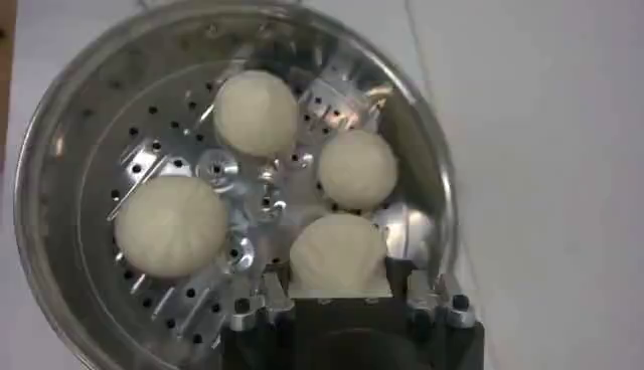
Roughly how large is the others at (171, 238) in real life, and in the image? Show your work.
Physical size ~ 6.9 cm
Endpoints: (171, 176), (171, 278)
Size in pixels = 278 - 176 = 102 px
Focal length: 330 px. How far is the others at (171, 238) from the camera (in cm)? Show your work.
Distance = focal length * physical size / size in pixels = 330 * 6.9 / 102 = 22.3 cm
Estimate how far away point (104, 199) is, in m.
0.246
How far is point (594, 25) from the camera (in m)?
0.596
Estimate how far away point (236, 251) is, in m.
0.271
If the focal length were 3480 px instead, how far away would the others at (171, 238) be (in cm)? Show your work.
Distance = focal length * physical size / size in pixels = 3480 * 6.9 / 102 = 235.4 cm
